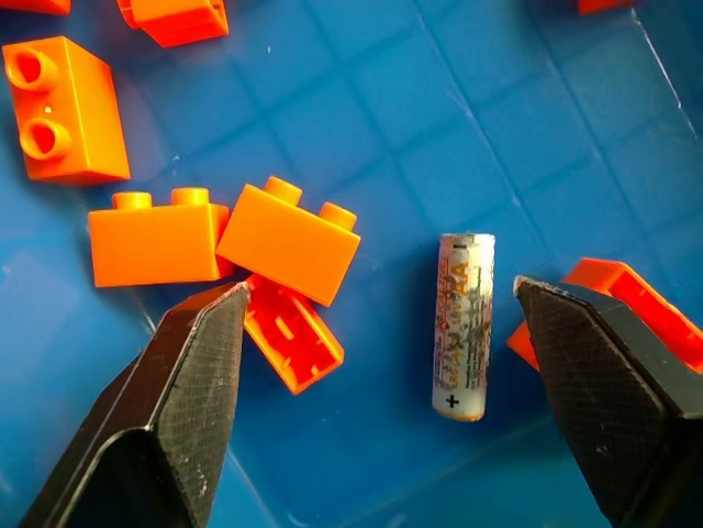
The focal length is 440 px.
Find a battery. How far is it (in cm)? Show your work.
Location: (461, 326)
Edges: (459, 420), (467, 233)
Span in pixels = sqrt((467 - 459)^2 + (420 - 233)^2) = 187 px
Real span: about 4.7 cm
Depth = focal length * real span / span in pixels = 440 * 4.7 / 187 = 11.1 cm
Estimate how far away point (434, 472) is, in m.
0.123
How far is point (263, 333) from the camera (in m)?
0.110
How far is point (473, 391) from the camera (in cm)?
10.9
